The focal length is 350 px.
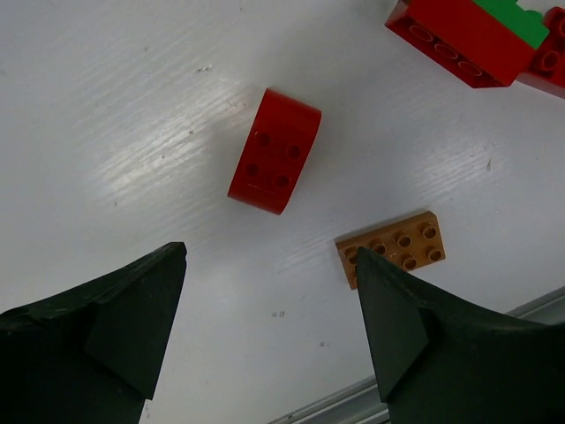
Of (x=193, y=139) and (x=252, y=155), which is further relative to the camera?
(x=193, y=139)

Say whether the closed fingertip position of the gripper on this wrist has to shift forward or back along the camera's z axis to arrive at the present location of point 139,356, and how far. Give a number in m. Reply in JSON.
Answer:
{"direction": "back", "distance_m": 0.044}

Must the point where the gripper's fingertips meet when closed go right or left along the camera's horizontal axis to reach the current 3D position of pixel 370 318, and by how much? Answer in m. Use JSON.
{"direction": "right", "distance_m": 0.037}

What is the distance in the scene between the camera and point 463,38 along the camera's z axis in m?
0.159

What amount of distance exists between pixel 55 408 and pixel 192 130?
0.501 feet

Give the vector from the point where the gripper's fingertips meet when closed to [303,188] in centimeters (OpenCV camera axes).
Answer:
(1.8, -3.3, 6.0)

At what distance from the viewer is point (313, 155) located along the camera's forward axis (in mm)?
203

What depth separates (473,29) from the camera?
0.158 meters

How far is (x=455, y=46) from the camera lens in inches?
6.30

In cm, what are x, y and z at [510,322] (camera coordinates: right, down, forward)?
(4.8, 2.3, 7.2)

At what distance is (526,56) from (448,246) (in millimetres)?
115

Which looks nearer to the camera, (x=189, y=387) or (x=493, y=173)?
(x=493, y=173)

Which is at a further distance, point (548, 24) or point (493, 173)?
point (493, 173)

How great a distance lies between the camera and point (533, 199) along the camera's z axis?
21.8 cm

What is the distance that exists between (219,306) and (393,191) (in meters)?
0.135

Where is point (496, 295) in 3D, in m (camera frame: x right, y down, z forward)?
(0.149, 0.056, 0.239)

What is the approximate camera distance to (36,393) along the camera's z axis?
0.212 ft

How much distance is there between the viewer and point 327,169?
20.6cm

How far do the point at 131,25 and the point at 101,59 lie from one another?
0.080ft

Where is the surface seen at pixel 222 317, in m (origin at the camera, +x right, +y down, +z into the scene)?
(-0.041, 0.070, 0.236)

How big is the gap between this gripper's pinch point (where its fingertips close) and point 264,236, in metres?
0.069

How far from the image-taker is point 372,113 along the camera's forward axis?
0.197 meters

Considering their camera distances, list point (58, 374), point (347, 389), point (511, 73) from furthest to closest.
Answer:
point (347, 389), point (511, 73), point (58, 374)

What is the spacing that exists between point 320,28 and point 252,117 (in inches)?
2.30

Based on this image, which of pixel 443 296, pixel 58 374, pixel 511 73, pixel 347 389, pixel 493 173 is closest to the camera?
pixel 58 374

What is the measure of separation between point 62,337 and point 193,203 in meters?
0.144

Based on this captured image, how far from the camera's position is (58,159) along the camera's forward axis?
0.198 meters
